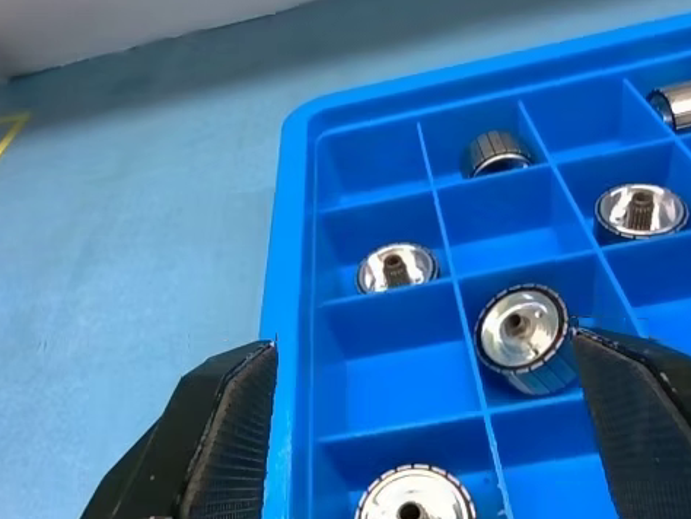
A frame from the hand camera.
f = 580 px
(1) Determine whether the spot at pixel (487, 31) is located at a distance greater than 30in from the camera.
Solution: No.
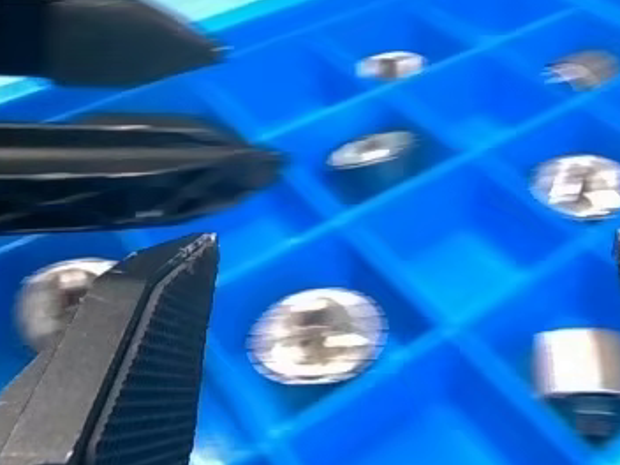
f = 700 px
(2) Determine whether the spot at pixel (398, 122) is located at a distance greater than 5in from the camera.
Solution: Yes.
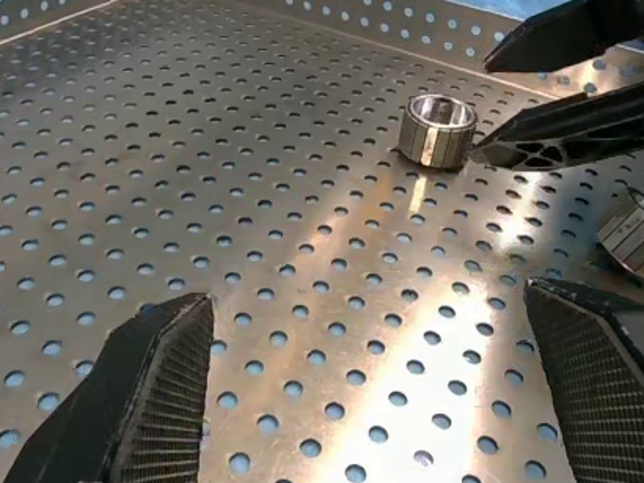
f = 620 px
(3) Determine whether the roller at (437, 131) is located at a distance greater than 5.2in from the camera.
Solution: Yes.
